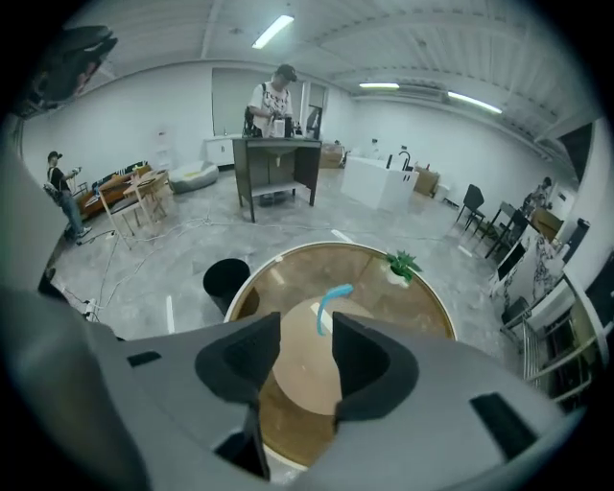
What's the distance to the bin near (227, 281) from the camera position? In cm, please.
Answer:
Depth: 70.7 centimeters.
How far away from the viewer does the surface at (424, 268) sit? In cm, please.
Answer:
Somewhere near 103.3 centimeters.
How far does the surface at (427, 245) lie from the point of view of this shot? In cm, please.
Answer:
It's about 128.5 centimeters away.
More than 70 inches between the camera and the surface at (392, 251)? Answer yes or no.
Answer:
No.
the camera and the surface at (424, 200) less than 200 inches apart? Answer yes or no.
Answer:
Yes.
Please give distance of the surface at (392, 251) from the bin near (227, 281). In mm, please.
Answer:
It's about 1283 millimeters.
